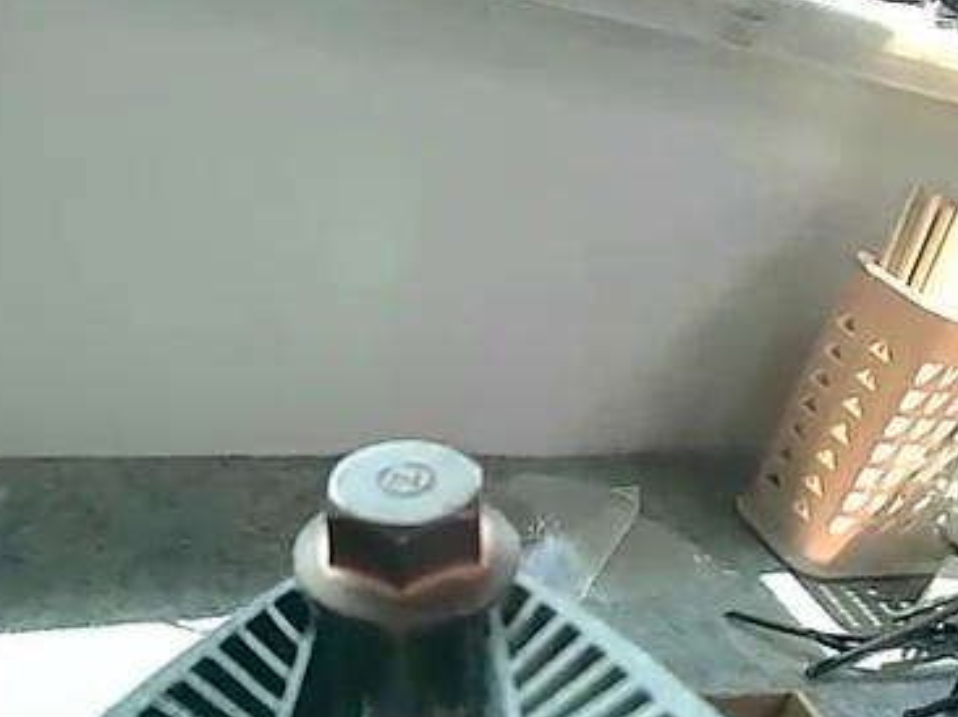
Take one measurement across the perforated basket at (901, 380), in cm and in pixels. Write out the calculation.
Physical size ≈ 15.1 cm
Edge pixels: (820, 574), (938, 314)
Apparent size = √((938 − 820)² + (574 − 314)²) = 286 px
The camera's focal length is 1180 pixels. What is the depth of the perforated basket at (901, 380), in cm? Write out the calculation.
Depth = focal length × physical size / apparent size = 1180 × 15.1 / 286 = 62.3 cm
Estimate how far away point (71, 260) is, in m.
0.479
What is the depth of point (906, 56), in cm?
57.3
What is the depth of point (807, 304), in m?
0.679
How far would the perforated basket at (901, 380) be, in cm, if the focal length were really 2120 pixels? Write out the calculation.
Depth = focal length × physical size / apparent size = 2120 × 15.1 / 286 = 111.9 cm
